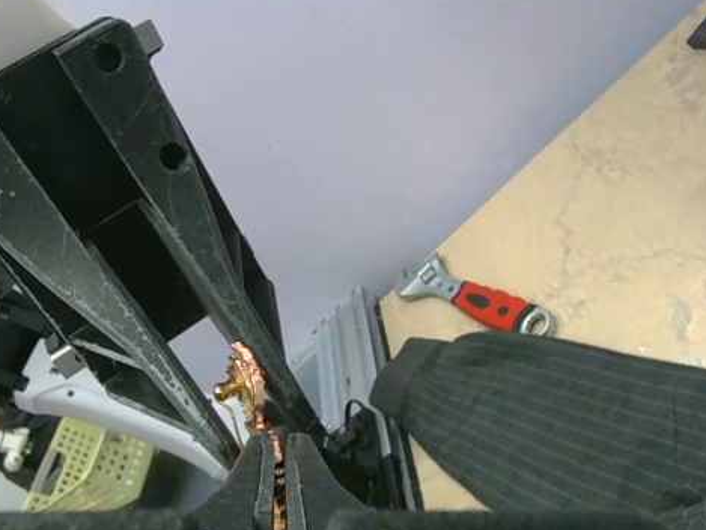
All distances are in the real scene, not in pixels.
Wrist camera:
**Question:** Tell me the distance between the spot at pixel 234,18 and the spot at pixel 410,172. Tell me briefly.
**Answer:** About 0.256 meters.

**Question:** The spot at pixel 410,172: more than 2 meters from the lens or not? Yes or no?
**Answer:** No

**Question:** depth from camera for the spot at pixel 276,197
Tell me briefly.
**Answer:** Around 0.764 meters.

**Question:** Tell me which of the spot at pixel 89,475 and the spot at pixel 203,226 is more distant from the lens. Answer in a sentence.
**Answer:** The spot at pixel 89,475 sits farther back.

**Question:** From this vantage point, how far off is the spot at pixel 191,85? Tell me briefly.
**Answer:** Close to 0.672 meters.

**Question:** From this vantage point, how far off is the spot at pixel 363,389? Tell me briefly.
**Answer:** Close to 0.737 meters.

**Question:** I want to know how far the spot at pixel 234,18 is from the camera. Answer in a sentence.
**Answer:** I'd estimate 0.638 meters.

